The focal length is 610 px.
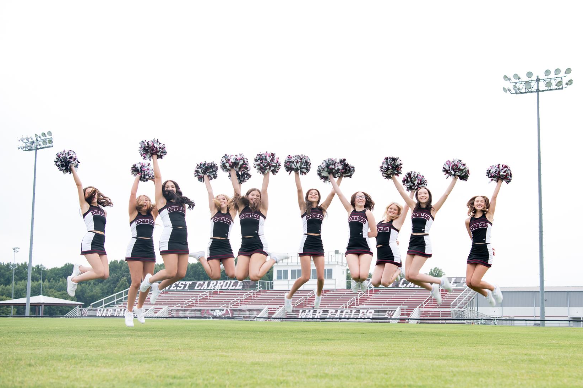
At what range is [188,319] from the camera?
2901 cm

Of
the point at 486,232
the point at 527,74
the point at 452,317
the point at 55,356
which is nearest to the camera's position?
the point at 55,356

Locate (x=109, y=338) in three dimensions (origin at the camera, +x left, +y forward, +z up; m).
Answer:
(2.60, 8.71, -2.07)

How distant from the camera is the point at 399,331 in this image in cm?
1266

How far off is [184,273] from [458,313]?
2909 centimetres

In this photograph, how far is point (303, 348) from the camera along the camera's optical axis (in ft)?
24.0

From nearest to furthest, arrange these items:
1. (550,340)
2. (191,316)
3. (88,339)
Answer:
(88,339)
(550,340)
(191,316)

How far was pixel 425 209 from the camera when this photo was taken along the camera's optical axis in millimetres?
12576

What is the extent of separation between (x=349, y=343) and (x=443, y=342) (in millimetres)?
1641

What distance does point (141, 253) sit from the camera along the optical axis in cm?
1229

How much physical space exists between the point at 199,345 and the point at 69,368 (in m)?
2.53

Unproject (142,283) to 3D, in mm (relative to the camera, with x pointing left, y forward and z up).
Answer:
(2945, 12062, -1785)

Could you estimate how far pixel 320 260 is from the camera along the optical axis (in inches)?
491

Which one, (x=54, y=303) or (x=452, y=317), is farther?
(x=54, y=303)

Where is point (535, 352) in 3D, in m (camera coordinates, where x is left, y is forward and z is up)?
(-2.88, 7.26, -1.88)

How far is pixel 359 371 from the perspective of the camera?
5033mm

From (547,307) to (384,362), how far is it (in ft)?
165

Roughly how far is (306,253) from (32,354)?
22.3 feet

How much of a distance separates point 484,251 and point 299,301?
35.3 metres

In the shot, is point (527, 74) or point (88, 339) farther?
point (527, 74)

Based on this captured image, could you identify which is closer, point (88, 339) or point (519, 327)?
point (88, 339)

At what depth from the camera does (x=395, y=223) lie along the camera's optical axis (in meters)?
13.3

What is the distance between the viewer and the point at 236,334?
33.7 feet
